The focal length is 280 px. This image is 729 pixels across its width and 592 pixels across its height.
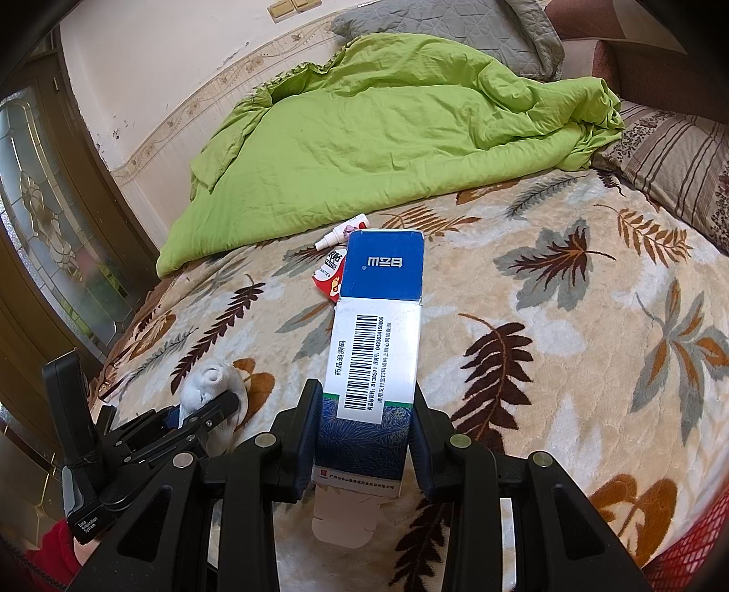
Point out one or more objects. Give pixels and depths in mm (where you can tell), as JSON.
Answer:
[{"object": "glazed wooden door", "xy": [50, 219]}, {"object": "sock", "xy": [214, 387], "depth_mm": 193}, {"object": "red box", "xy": [331, 276], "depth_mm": 337}, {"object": "bottle", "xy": [337, 237], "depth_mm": 451}]

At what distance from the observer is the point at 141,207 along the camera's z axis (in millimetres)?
933

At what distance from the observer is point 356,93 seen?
0.570 meters

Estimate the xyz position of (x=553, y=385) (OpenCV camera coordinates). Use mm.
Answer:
(140, 51, 163)

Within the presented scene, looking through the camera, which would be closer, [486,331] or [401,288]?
[401,288]

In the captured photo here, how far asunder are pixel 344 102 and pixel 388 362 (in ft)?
2.411

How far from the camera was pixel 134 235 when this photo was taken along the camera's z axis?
3.000ft

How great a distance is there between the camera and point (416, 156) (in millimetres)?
489

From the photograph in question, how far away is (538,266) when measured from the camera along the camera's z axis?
0.256 m

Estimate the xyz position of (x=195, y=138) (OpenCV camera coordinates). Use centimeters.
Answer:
(-63.8, -68.2, 78.2)

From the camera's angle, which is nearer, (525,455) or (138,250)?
(525,455)

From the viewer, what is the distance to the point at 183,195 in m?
0.953

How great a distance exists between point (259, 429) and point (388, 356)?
0.632 ft

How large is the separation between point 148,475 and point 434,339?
9.66 inches

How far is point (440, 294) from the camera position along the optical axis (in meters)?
0.285

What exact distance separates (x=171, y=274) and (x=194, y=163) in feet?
1.185

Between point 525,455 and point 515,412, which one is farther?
point 515,412

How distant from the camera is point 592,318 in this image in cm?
18.3
